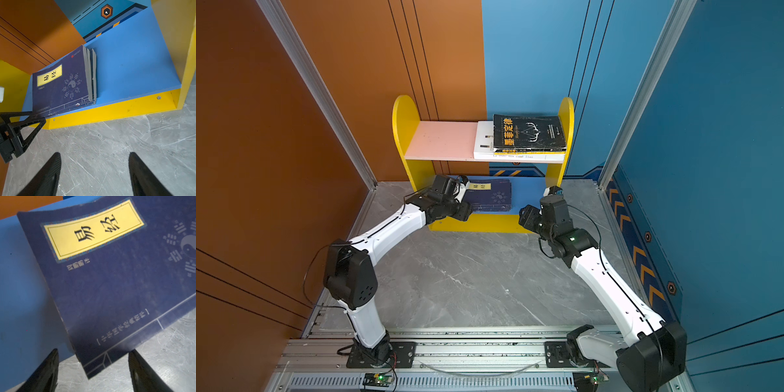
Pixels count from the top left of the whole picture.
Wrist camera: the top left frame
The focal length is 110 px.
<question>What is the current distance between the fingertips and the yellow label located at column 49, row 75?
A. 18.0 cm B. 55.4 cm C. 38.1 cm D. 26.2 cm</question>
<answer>D.</answer>
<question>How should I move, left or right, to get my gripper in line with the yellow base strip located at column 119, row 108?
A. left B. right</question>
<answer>B.</answer>
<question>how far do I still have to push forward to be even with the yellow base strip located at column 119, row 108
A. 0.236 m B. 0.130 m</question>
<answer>A.</answer>
